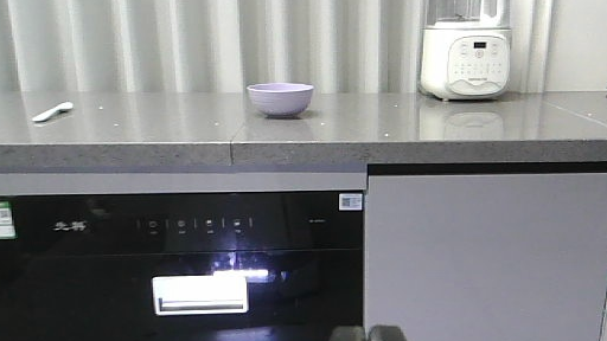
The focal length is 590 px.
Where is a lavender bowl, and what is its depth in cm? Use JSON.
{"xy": [280, 100], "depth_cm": 114.4}
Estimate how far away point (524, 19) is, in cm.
153.0
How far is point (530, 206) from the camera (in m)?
1.030
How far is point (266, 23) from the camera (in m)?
1.542
